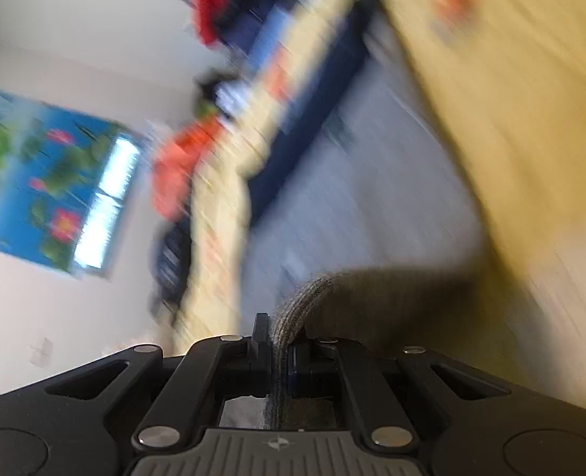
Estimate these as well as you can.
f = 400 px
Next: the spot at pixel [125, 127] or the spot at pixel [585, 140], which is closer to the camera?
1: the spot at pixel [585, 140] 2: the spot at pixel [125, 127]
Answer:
1: the spot at pixel [585, 140]
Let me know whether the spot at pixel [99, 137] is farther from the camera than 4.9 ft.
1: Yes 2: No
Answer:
1: Yes
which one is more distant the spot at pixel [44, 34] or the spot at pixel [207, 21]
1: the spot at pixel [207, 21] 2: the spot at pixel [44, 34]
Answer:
2: the spot at pixel [44, 34]
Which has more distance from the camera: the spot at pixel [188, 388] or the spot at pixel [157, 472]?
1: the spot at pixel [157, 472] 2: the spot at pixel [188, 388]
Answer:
2: the spot at pixel [188, 388]
